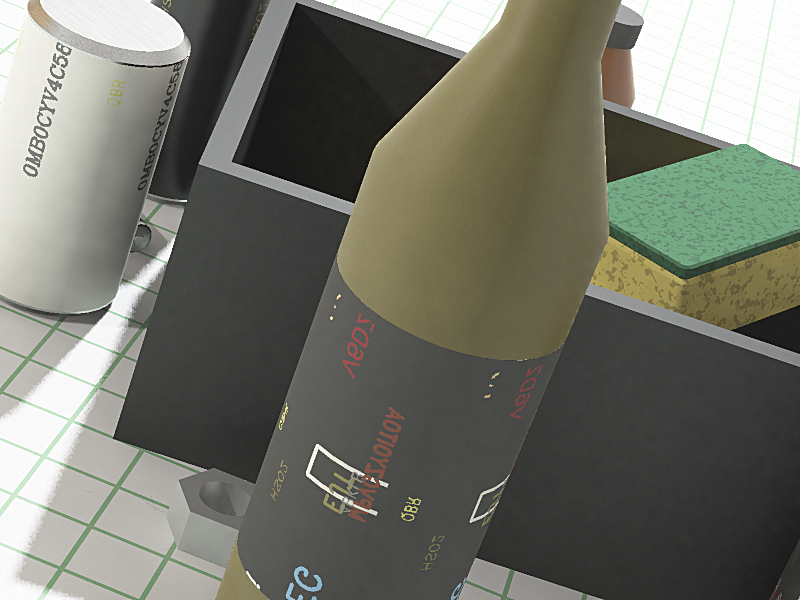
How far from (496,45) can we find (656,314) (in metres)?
0.183

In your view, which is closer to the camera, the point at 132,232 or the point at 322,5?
the point at 132,232

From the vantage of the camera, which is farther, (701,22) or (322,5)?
(701,22)

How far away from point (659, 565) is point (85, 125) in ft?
0.910

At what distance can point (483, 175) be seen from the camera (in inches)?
24.25

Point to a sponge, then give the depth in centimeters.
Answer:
(707, 237), 83.9 centimeters

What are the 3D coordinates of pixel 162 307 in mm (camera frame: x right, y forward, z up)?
(-87, 785, -3)

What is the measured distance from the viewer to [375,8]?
1310 mm

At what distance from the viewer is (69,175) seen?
83.9 cm

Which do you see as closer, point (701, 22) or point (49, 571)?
point (49, 571)

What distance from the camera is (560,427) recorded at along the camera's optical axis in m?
0.793

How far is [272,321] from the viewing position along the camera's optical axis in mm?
783

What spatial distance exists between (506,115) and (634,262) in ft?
0.763

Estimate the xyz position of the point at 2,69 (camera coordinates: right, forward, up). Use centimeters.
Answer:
(-19.7, 106.3, 11.4)

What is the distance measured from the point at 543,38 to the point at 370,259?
8.4cm

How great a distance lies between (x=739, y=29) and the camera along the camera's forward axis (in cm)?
151.1

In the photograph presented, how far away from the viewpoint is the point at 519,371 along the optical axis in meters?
0.644

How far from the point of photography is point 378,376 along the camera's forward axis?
643 mm
